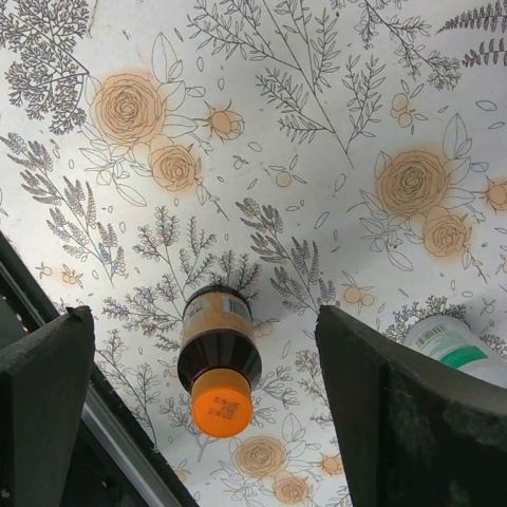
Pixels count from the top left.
the orange cap located at (220,391) or the green label located at (468,354) closer to end-of-arm tool ... the orange cap
fingertip plane to the white bottle located at (440,337) ... 60 mm
lateral move to align with the small brown bottle located at (220,359) ... right 7 mm
viewer distance to the small brown bottle located at (220,359) ... 223 mm
the white bottle located at (440,337) lateral displacement ... right 144 mm
